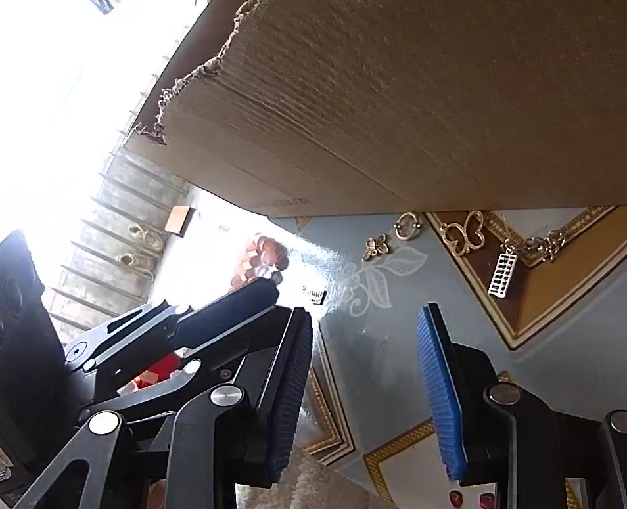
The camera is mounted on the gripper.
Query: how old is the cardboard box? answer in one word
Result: unknown
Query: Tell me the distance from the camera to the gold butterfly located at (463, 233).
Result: It's roughly 14.4 centimeters from the lens.
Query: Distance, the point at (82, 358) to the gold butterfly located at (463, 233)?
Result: approx 20.1 centimeters
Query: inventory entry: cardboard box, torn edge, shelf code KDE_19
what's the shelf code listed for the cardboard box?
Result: the shelf code is KDE_19.
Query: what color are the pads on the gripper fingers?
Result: the gripper pads are blue.
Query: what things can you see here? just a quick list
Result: cardboard box, gold charms, gripper, patterned surface
